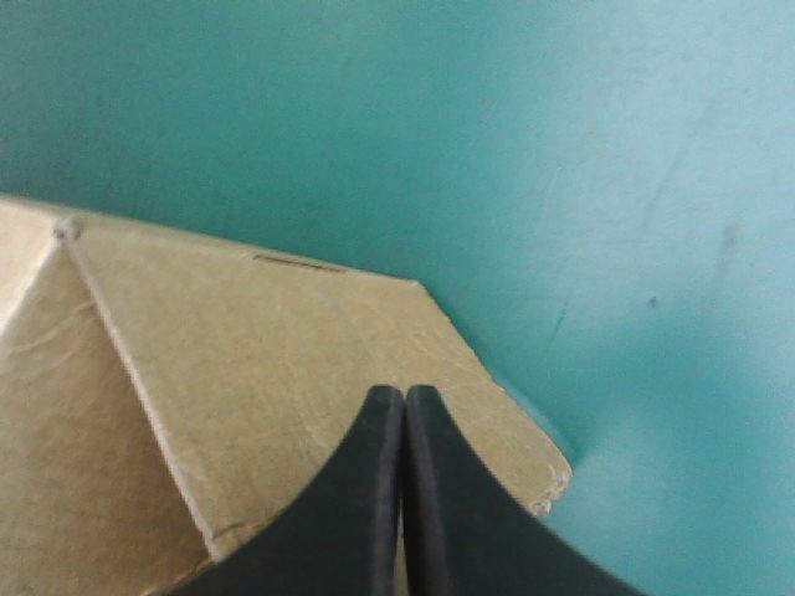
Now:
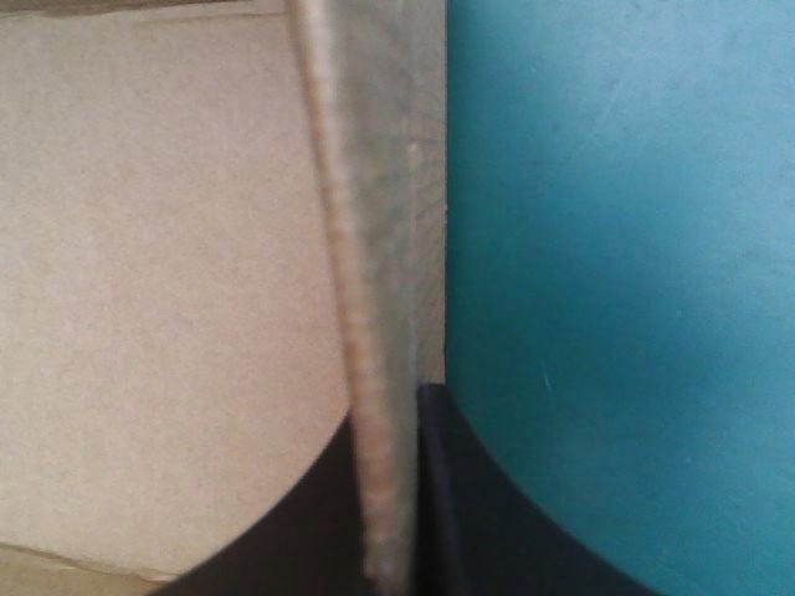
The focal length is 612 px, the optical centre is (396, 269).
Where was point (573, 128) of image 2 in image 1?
[512, 69]
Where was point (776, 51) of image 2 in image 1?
[609, 20]
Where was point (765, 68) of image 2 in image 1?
[604, 29]
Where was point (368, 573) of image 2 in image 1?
on the gripper
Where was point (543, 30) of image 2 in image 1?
[495, 22]
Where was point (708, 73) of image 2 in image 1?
[577, 34]
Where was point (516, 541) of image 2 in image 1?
on the gripper
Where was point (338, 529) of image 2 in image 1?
on the gripper
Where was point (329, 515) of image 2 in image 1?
on the gripper
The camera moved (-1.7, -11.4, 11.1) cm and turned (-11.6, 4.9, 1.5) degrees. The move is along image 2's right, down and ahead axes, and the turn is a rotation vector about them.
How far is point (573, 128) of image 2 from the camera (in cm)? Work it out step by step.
In image 1: (512, 69)
Lens distortion: small
Without the rotation = (512, 69) rotated by (11.6, -4.9, -1.5) degrees = (459, -79)
Disparity in y = -79 - 128 = -207 px
Pixels from centre = -79 - 269 = -348 px
Depth = (focal length · move down - pixels from centre · move ahead) / disparity = (612 · (-11.4) - (-348) · 11.1) / (-207) = (-6976.8 - (-3862.8)) / (-207) = -3114 / (-207) = 15.0 cm
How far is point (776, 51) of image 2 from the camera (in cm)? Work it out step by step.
In image 1: (609, 20)
Lens distortion: small
Without the rotation = (609, 20) rotated by (11.6, -4.9, -1.5) degrees = (563, -136)
Disparity in x = 563 - 776 = -213 px
Pixels from centre = 563 - 396 = 167 px
Depth = (focal length · move right - pixels from centre · move ahead) / disparity = (612 · (-1.7) - 167 · 11.1) / (-213) = (-1040.4 - 1853.7) / (-213) = -2894.1 / (-213) = 13.6 cm
